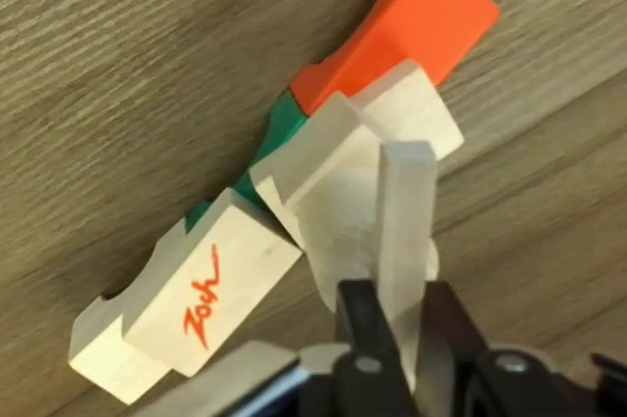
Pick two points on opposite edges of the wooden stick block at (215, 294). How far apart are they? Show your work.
Actual size ≈ 3.2 cm
Edges: (170, 255), (244, 319)
Size in the image = √((244 - 170)² + (319 - 255)²) = 98 px
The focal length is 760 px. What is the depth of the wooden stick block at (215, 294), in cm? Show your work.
Distance = focal length · actual size / size in the image = 760 · 3.2 / 98 = 24.8 cm
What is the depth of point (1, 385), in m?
0.301
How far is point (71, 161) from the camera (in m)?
0.261
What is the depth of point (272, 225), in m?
0.238
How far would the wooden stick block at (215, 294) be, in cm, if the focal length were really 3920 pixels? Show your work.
Distance = focal length · actual size / size in the image = 3920 · 3.2 / 98 = 128.0 cm
